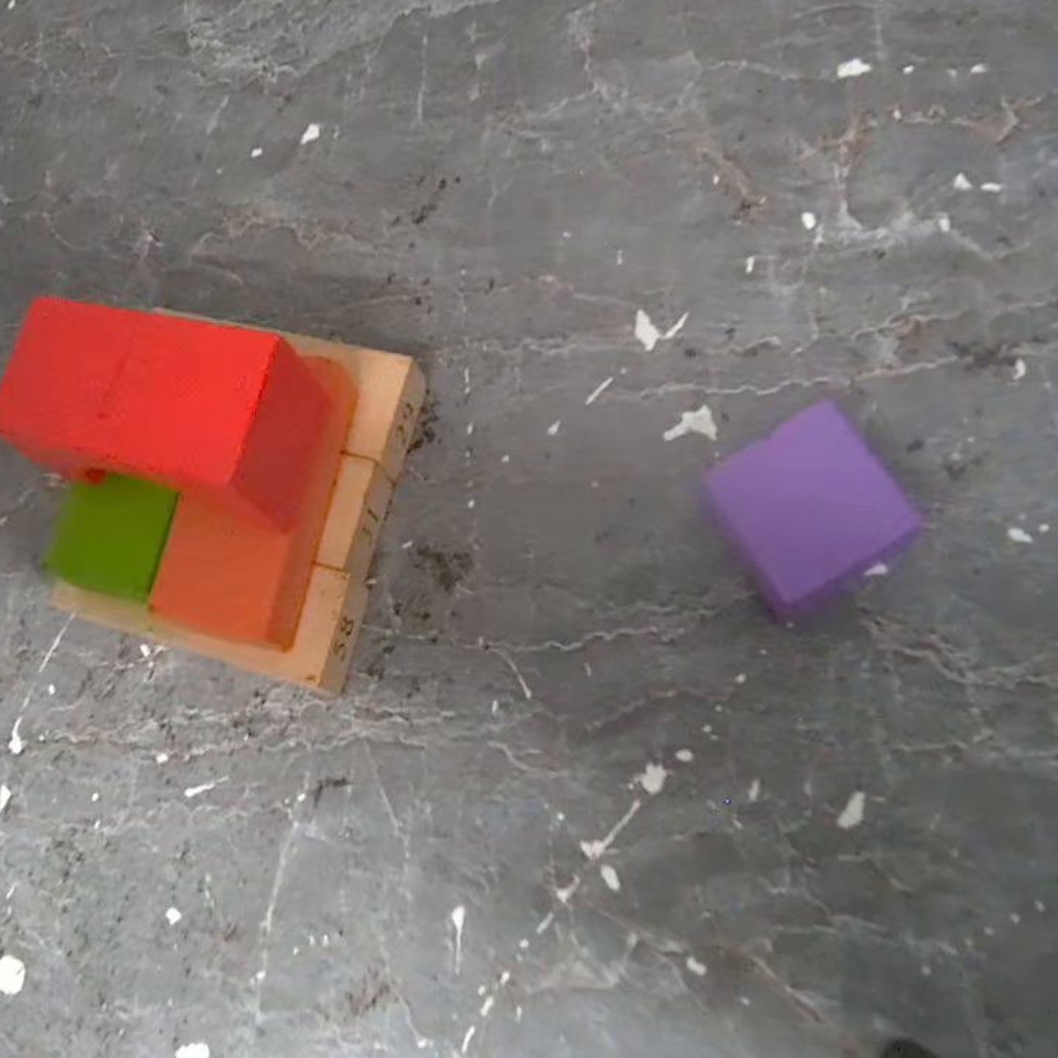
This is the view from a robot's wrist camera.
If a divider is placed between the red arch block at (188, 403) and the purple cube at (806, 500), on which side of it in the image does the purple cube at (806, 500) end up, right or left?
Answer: right
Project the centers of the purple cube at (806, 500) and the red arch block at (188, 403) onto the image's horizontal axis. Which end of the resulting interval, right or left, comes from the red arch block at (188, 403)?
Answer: left
